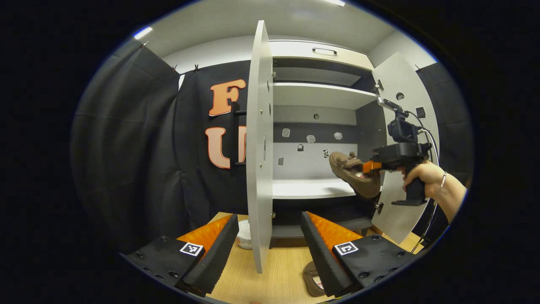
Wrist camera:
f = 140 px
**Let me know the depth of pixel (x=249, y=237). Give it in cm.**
Looks like 44.6 cm.

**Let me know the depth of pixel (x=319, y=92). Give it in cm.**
Looks like 49.0 cm.

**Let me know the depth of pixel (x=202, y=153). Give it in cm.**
Looks like 85.1 cm.

